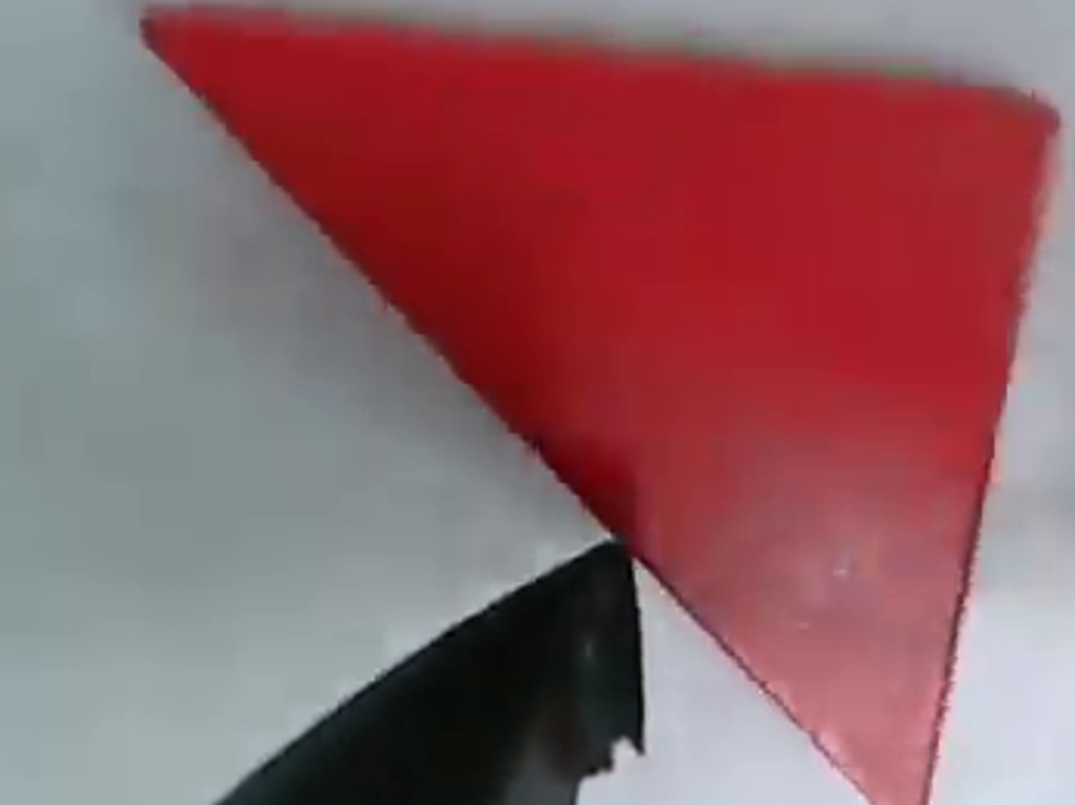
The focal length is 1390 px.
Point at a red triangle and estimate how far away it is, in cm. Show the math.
Location: (729, 283)
Opposite edges: (521, 433), (888, 78)
Span in pixels = √((888 − 521)² + (433 − 78)²) = 511 px
True span ≈ 4.3 cm
Distance = focal length × true span ÷ span in pixels = 1390 × 4.3 ÷ 511 = 11.7 cm
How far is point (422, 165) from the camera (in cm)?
11.1
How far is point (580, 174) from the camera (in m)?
0.109
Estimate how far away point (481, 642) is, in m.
0.113
